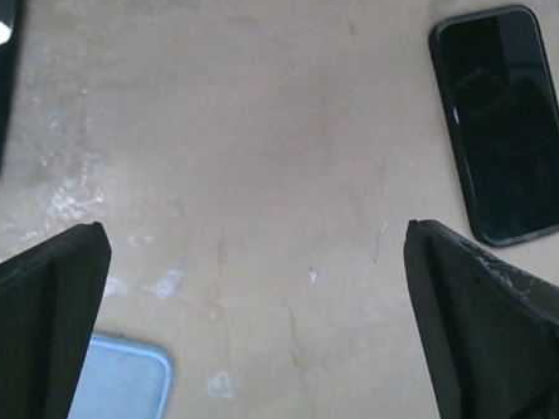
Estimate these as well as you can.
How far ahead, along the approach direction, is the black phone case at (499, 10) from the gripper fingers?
~21.7 centimeters
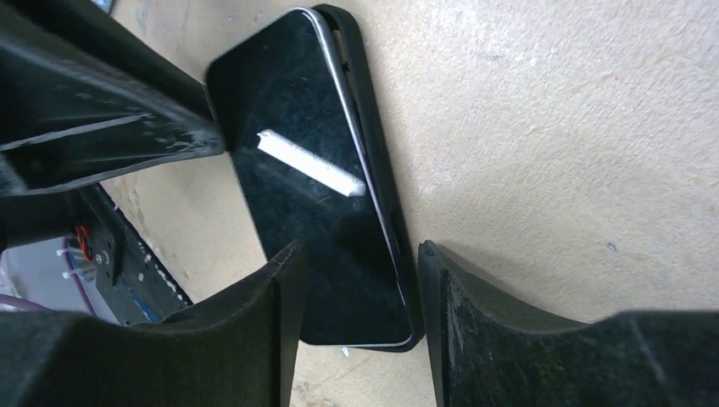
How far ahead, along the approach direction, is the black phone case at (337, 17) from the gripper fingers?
~6.7 centimeters
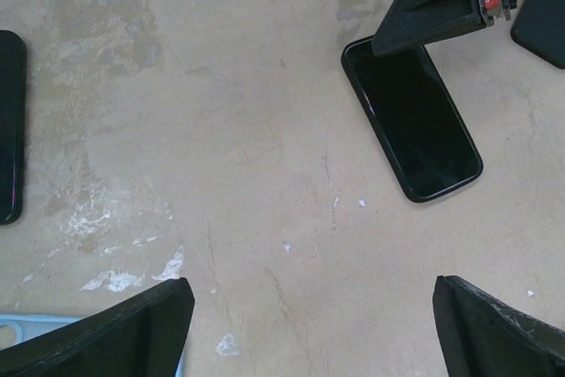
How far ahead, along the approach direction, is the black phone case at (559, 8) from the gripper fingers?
~34.8 centimeters
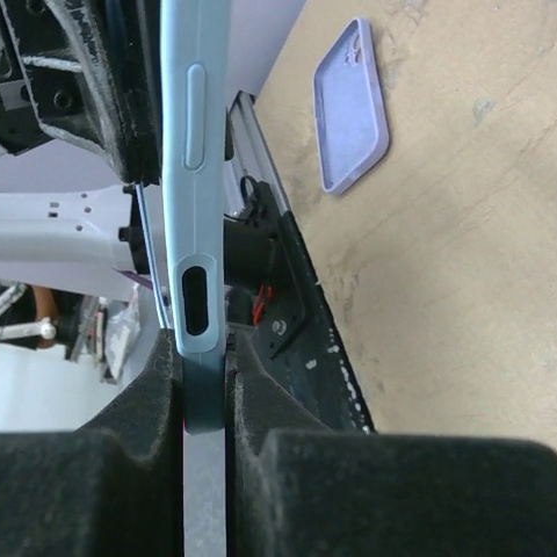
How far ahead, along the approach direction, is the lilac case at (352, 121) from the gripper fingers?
~29.5 centimeters
